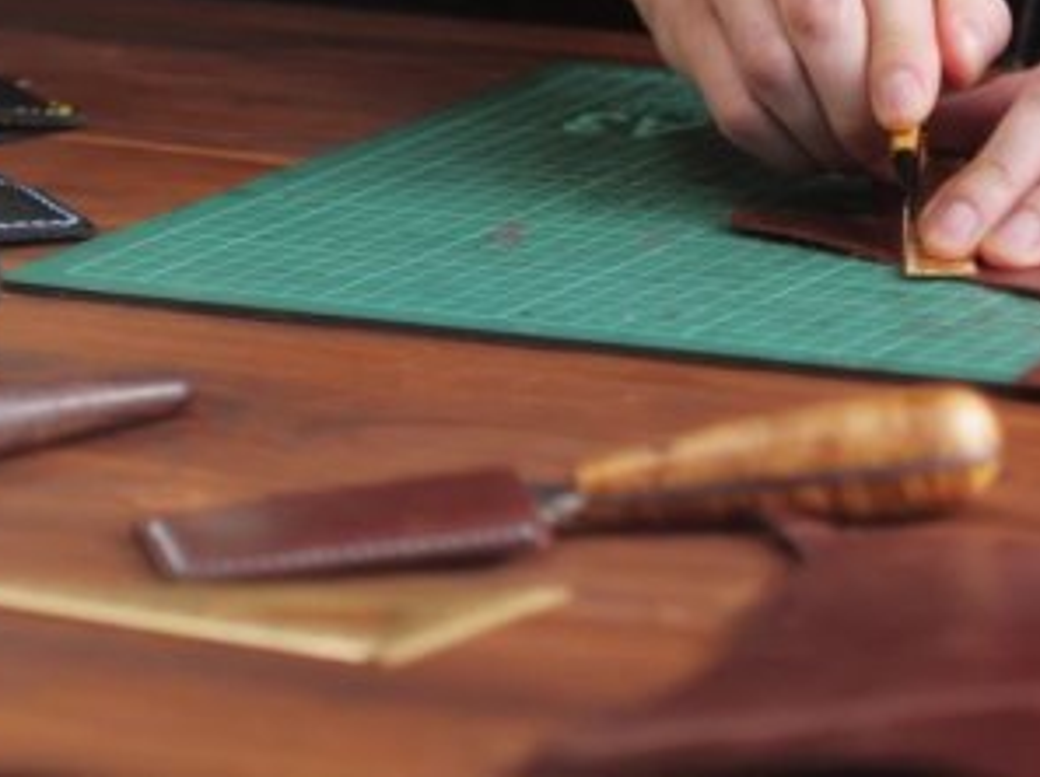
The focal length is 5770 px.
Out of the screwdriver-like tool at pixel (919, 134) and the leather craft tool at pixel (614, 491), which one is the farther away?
screwdriver-like tool
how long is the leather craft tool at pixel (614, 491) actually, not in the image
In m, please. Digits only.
0.2
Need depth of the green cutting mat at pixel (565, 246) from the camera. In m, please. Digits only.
1.8
